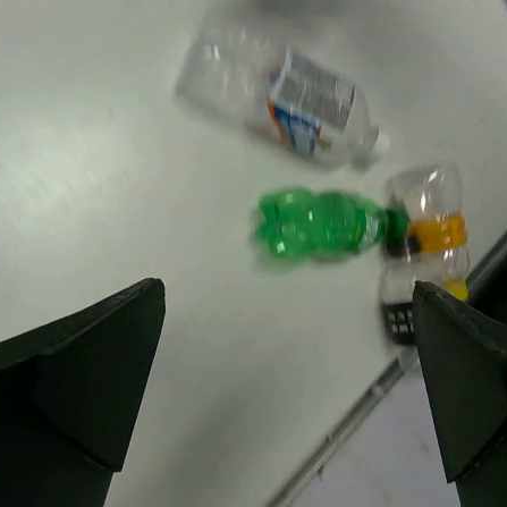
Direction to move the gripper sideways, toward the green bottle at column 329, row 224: right.
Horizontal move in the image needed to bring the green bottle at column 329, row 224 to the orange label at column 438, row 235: right.
